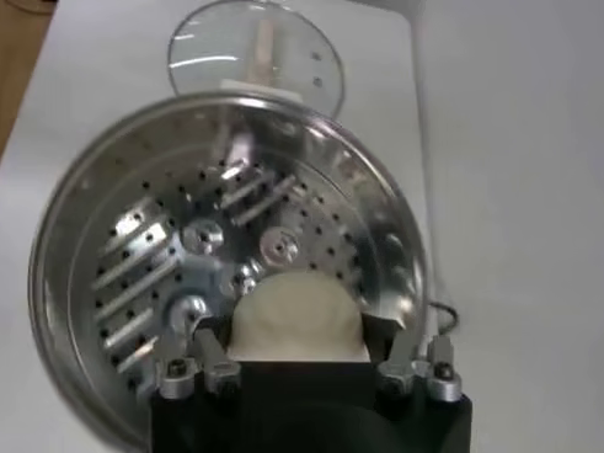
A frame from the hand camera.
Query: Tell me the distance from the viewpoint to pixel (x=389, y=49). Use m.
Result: 0.745 m
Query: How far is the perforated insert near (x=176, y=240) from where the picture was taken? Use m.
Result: 0.371 m
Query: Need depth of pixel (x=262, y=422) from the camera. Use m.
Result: 0.133 m
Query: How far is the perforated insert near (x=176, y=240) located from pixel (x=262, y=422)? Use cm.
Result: 26.5 cm
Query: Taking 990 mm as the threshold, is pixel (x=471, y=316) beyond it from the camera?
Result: No
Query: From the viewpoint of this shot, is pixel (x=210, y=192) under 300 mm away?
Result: No
